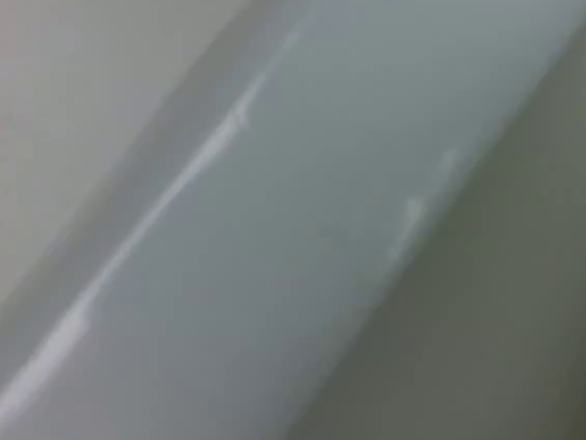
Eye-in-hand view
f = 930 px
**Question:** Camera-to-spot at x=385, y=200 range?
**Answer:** It's about 8.9 inches away.

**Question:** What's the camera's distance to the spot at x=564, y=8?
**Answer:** Its depth is about 9.2 inches.

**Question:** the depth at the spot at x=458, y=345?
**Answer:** Close to 9.2 inches.

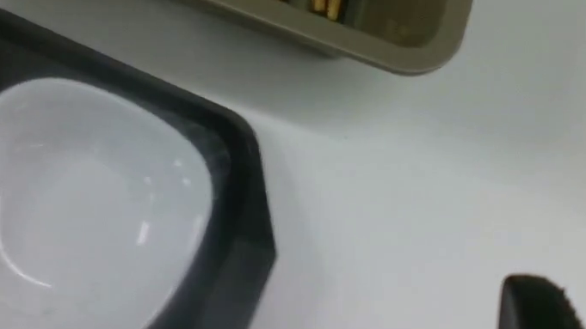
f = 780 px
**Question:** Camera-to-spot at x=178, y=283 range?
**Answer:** It's about 15.7 inches away.

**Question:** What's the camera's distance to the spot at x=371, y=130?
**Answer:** Its depth is about 18.5 inches.

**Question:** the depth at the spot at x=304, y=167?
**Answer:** Close to 17.9 inches.

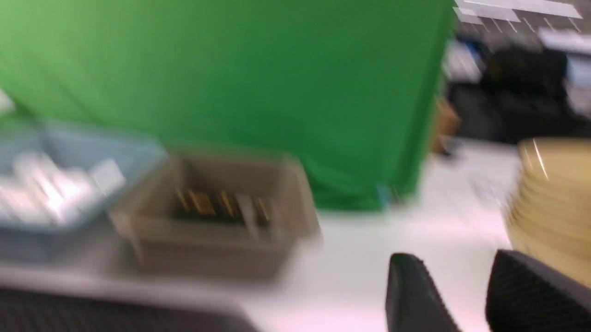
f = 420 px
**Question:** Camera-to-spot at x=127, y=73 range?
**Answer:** It's about 25.5 inches away.

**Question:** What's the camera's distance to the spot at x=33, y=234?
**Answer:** Its depth is about 18.4 inches.

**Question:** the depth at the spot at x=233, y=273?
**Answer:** Close to 19.5 inches.

